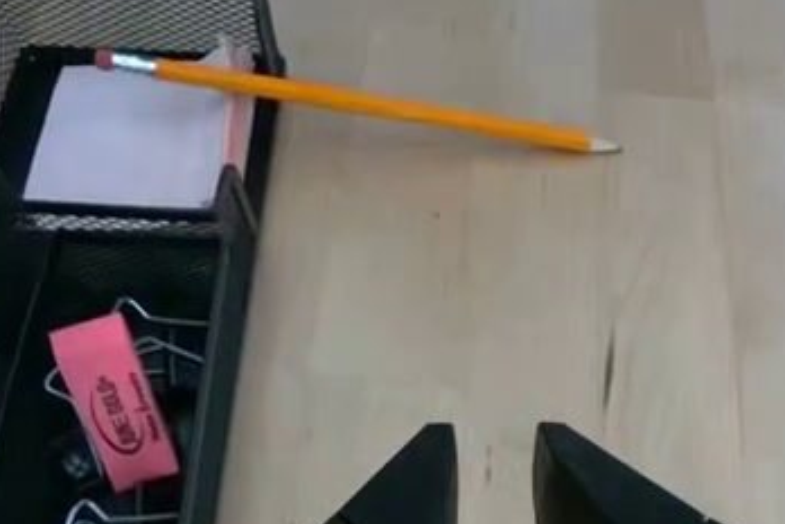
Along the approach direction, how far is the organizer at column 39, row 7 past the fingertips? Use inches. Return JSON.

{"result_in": 7.7}

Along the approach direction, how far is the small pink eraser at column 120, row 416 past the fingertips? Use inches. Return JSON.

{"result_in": 3.3}

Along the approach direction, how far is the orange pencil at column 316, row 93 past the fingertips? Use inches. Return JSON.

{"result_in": 6.8}

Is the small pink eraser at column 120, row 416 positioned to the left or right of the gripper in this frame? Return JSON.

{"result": "left"}

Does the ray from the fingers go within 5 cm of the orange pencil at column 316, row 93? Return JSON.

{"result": false}

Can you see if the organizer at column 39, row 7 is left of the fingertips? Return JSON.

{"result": true}

